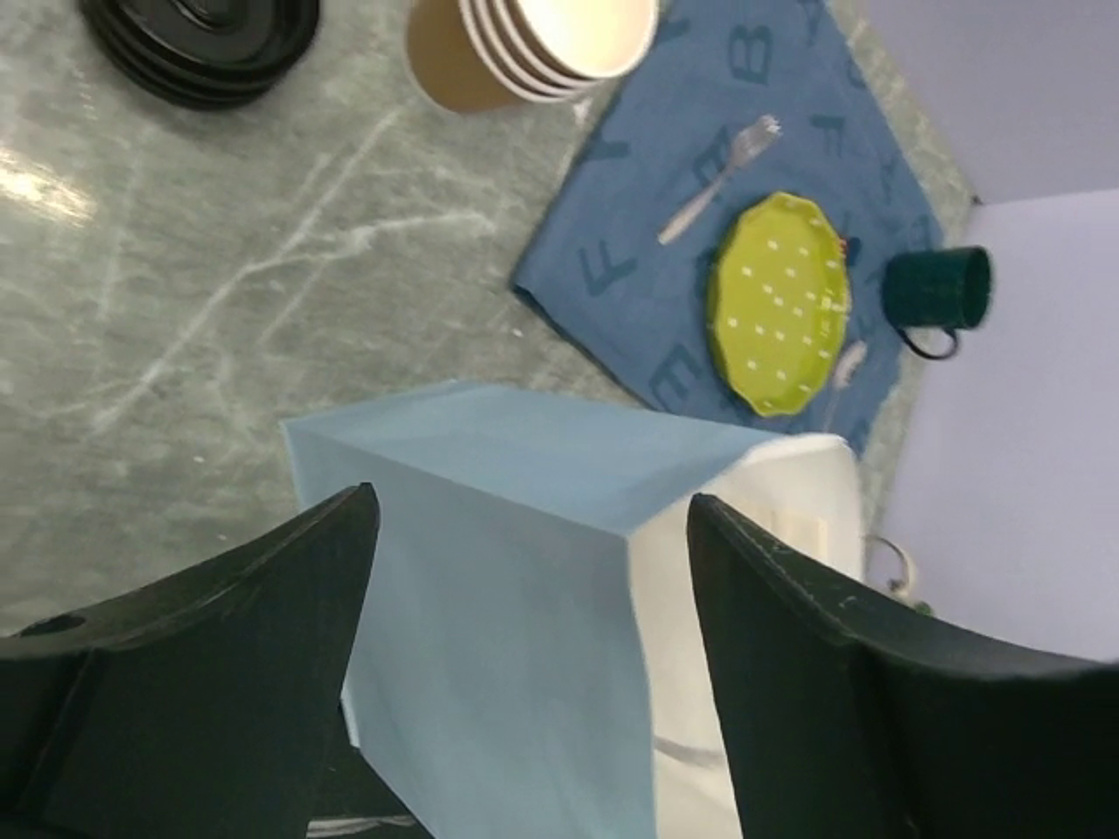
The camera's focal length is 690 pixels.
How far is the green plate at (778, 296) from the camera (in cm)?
61.5
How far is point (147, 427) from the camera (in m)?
0.34
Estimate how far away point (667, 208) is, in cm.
52.6
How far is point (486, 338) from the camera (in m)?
0.45
